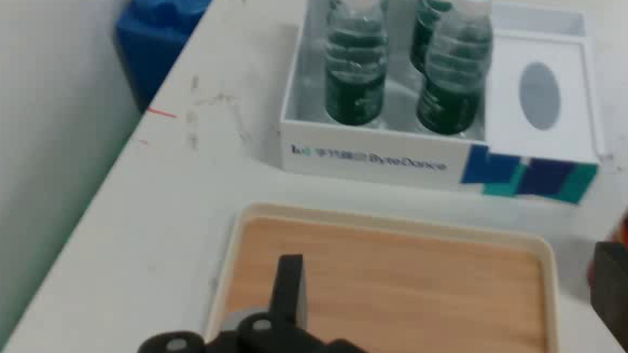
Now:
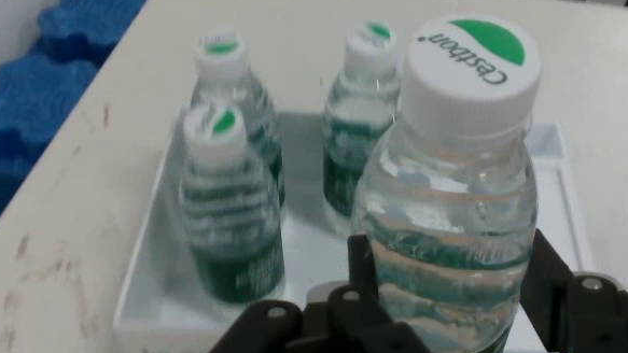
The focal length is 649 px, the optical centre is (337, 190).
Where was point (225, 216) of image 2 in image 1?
[359, 52]
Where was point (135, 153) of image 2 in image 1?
[267, 24]
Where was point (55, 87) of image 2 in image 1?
out of view
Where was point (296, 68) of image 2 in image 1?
out of view
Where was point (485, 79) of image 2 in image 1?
out of view
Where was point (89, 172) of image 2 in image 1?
[235, 36]
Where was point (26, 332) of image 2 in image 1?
[204, 136]
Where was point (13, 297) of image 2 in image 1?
[192, 115]
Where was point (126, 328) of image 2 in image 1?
[288, 124]
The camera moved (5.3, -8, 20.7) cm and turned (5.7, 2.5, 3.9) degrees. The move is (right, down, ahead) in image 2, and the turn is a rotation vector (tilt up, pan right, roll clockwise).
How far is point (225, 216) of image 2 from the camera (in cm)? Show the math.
Same point in image 1: (359, 52)
Lens distortion: small
Corrected for the turn = (359, 52) rotated by (-5.7, -2.5, -3.9) degrees = (323, 118)
Parallax in x = 323 - 225 = 98 px
Pixels from centre = 323 - 337 = -14 px
Depth = (focal length · move right - pixels from centre · move ahead) / parallax = (649 · 5.3 - (-14) · 20.7) / 98 = (3439.7 - (-289.8)) / 98 = 3729.5 / 98 = 38.1 cm
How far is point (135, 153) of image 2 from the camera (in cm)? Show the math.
Same point in image 1: (267, 24)
Lens distortion: small
Corrected for the turn = (267, 24) rotated by (-5.7, -2.5, -3.9) degrees = (231, 96)
Parallax in x = 231 - 135 = 96 px
Pixels from centre = 231 - 337 = -106 px
Depth = (focal length · move right - pixels from centre · move ahead) / parallax = (649 · 5.3 - (-106) · 20.7) / 96 = (3439.7 - (-2194.2)) / 96 = 5633.9 / 96 = 58.7 cm
